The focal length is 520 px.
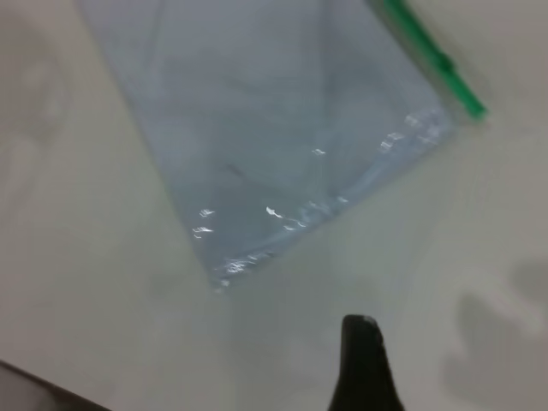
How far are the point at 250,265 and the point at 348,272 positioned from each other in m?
0.075

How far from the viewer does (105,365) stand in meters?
0.436

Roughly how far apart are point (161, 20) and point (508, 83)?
0.283 metres

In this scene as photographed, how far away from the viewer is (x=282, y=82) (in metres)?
0.400

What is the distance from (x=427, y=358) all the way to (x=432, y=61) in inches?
7.79

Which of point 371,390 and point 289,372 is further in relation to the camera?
point 289,372

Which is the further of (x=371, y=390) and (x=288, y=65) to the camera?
(x=288, y=65)

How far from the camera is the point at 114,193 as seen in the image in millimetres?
451

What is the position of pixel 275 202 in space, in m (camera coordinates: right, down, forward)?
(0.005, -0.005, 0.388)

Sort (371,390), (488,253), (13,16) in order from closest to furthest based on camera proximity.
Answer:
(371,390), (488,253), (13,16)

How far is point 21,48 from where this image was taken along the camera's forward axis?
0.510 meters

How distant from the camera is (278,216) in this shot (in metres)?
0.386

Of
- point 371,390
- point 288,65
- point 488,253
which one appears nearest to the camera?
point 371,390

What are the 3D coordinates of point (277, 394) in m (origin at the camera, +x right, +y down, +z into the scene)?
(0.006, 0.130, 0.369)

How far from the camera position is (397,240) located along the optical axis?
1.148 feet

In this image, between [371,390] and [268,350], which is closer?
[371,390]

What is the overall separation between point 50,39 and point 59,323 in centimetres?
26.4

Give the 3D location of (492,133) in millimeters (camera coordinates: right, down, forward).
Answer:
(143, -49, 337)

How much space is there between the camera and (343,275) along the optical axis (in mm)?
361

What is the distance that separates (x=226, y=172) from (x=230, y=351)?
13.6 centimetres

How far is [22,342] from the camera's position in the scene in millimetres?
474

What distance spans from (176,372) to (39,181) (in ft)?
0.722

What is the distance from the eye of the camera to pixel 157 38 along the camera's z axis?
451 millimetres
